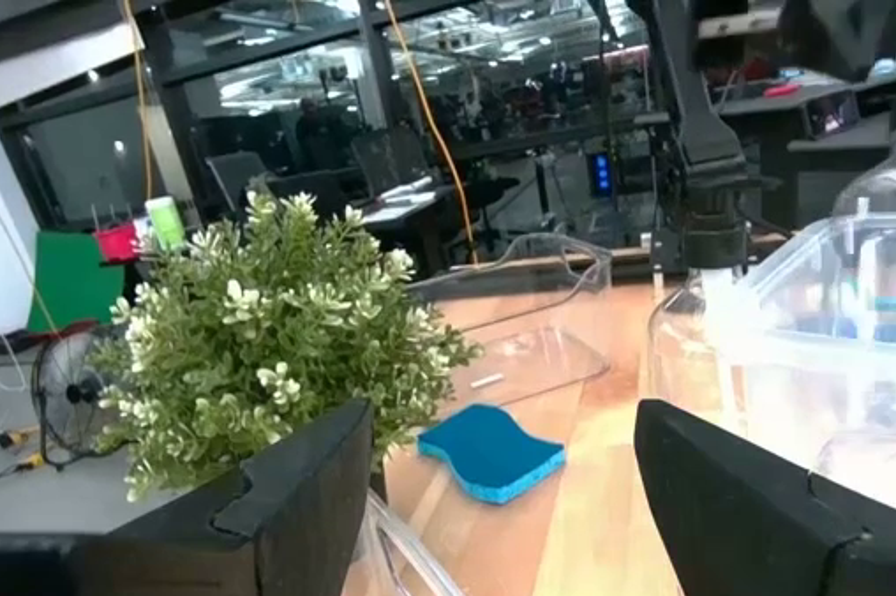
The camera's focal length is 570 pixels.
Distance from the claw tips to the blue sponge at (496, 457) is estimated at 12.4 in.
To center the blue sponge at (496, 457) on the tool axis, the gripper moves 0.7 in to the right and 7.0 in down.
